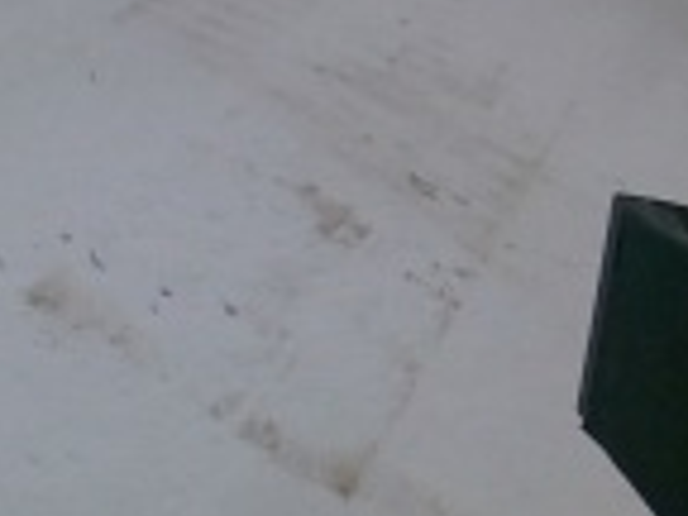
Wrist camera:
Question: Tell me the distance from the viewpoint to the spot at pixel (394, 432). (in cm)
Answer: 21.0 cm

Question: Less than 20 cm between the lens and the spot at pixel (45, 2)? Reply YES or NO.
Answer: NO

Question: Of the spot at pixel (451, 222) and the spot at pixel (375, 64), is the latter farther from the camera? Reply YES or NO.
Answer: YES

